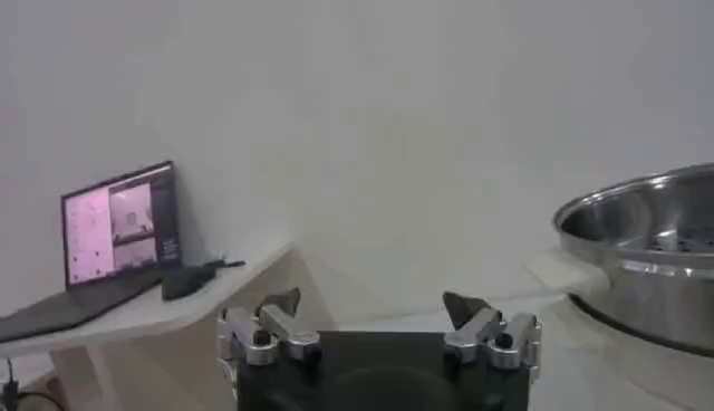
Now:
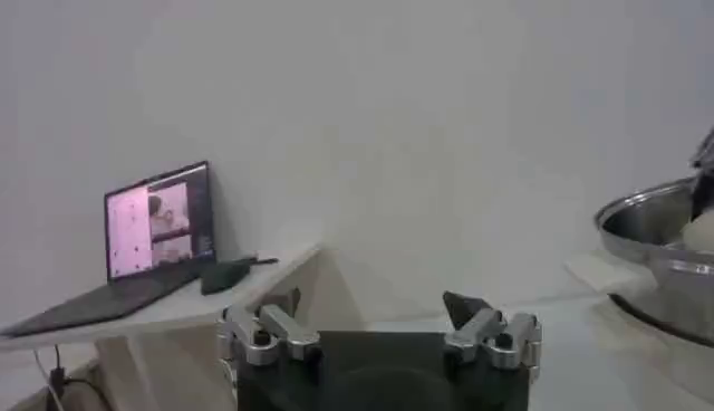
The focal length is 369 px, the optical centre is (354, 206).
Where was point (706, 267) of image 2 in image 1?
[655, 266]
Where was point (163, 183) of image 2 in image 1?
[125, 184]
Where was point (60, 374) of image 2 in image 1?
[13, 388]
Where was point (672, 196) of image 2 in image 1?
[626, 195]
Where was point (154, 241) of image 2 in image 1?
[116, 245]
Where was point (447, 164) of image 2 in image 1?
[416, 164]
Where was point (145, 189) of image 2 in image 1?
[106, 190]
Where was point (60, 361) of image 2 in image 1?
[13, 374]
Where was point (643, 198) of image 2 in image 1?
[600, 197]
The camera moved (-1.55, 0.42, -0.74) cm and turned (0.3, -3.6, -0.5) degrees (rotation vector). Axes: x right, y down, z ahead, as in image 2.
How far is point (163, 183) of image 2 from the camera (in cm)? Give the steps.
Match in image 1: (125, 184)
Lens distortion: small
Corrected for the turn = (125, 184) rotated by (-0.3, 3.6, 0.5) degrees = (156, 185)
Disparity in x = 156 - 163 = -7 px, too small to triangulate
Depth by eye ≈ 94.0 cm
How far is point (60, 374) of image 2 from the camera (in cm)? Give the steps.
Match in image 1: (13, 388)
Lens distortion: small
Corrected for the turn = (13, 388) rotated by (-0.3, 3.6, 0.5) degrees = (51, 378)
Disparity in x = 51 - 60 = -9 px, too small to triangulate
Depth by eye ≈ 103.6 cm
